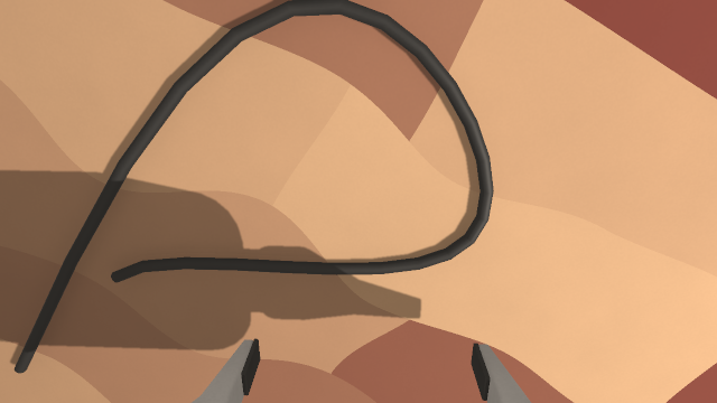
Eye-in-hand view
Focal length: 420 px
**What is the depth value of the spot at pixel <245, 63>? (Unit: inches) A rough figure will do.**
Estimated at 5 inches.

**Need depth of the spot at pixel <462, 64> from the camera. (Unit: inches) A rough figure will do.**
The depth is 5 inches.

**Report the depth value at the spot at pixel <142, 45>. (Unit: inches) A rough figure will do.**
Roughly 5 inches.

